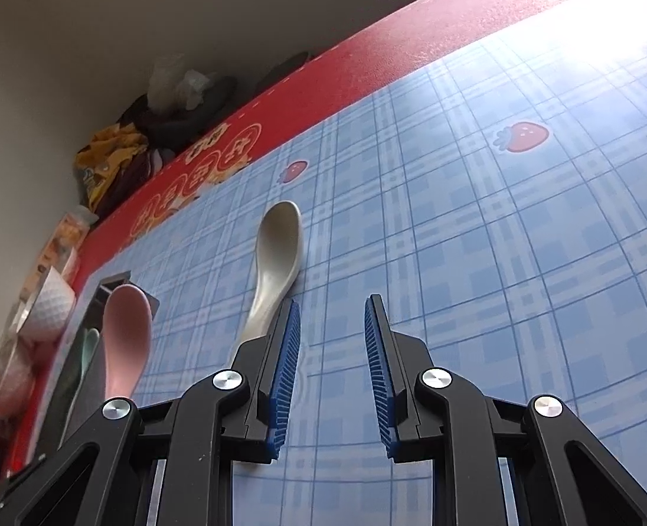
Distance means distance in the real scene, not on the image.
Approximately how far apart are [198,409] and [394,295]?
110 mm

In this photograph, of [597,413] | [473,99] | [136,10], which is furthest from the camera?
[136,10]

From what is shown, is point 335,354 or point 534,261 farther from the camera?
point 335,354

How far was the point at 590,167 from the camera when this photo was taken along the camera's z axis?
0.415ft

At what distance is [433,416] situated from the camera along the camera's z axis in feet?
0.239

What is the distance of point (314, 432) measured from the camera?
14.7 centimetres

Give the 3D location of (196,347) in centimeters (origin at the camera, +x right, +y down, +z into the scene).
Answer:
(-8.6, 5.9, 23.5)

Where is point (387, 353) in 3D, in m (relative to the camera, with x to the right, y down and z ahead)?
(0.016, 0.023, 0.090)

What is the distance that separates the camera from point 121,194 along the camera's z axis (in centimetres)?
83.8

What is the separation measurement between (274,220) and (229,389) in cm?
15.6

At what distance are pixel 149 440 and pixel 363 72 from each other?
13.76 inches

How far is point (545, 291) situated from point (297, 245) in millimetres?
135

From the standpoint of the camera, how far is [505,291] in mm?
129

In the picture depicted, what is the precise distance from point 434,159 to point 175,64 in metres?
1.063

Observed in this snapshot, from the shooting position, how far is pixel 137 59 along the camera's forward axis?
1.082 meters

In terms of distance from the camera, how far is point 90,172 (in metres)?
0.956

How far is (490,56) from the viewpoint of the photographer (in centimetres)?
21.3

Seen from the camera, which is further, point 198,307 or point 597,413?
point 198,307

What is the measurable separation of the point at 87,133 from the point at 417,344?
135.9 centimetres

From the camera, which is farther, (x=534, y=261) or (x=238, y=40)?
(x=238, y=40)

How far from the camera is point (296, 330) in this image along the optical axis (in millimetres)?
111

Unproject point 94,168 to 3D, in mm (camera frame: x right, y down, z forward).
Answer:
(-718, -276, 951)

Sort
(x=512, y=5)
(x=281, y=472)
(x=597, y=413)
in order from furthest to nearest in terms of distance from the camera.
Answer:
1. (x=512, y=5)
2. (x=281, y=472)
3. (x=597, y=413)
